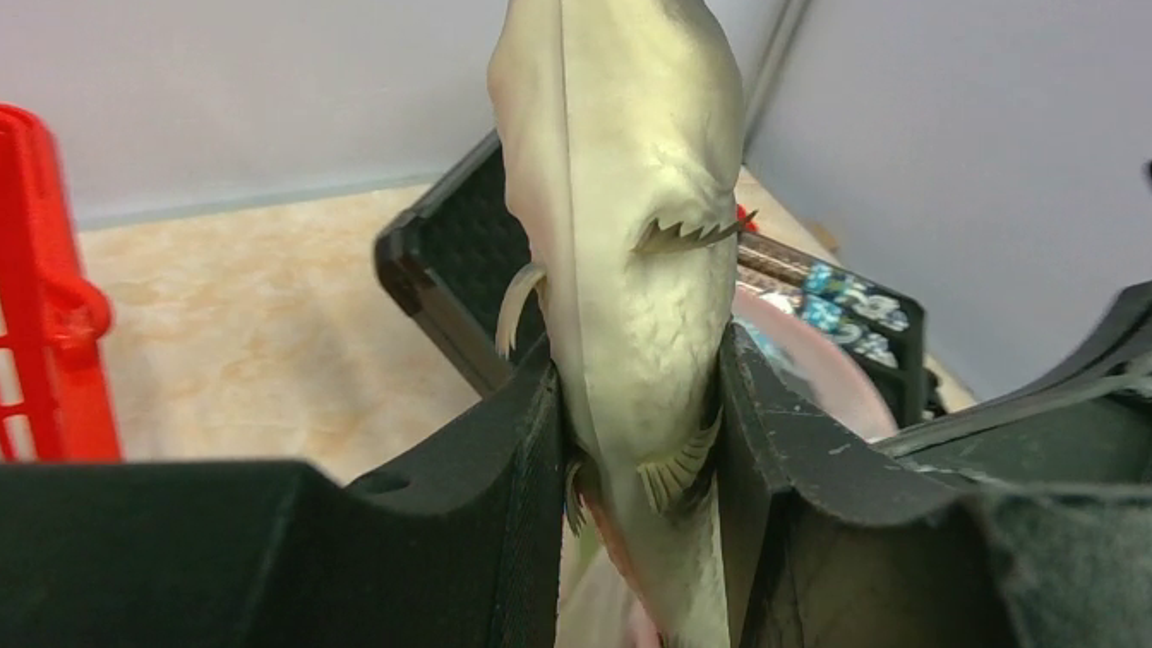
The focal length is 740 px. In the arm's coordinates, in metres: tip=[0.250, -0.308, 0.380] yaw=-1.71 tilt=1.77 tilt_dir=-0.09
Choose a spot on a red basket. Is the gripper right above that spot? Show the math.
Red basket: at (7, 309)
Spot straight below the gripper: (648, 341)
Offset right in the image: about -0.262 m
Offset up in the image: about 0.153 m
Image right, in the arm's axes = (cos(yaw), sin(yaw)) = (cos(-1.71), sin(-1.71)) = (-0.139, -0.990)
Image up, in the arm's axes = (-sin(yaw), cos(yaw)) = (0.990, -0.139)
Move = offset right * image right + offset up * image up = -0.262 * (-0.139, -0.990) + 0.153 * (0.990, -0.139) = (0.188, 0.238) m
Goal = tip + move = (0.250, -0.308) + (0.188, 0.238) = (0.438, -0.070) m
Distance to move = sqrt(0.188^2 + 0.238^2) = 0.303 m
Lined up (within 0.02 m)? 0.303 >= 0.02, so no
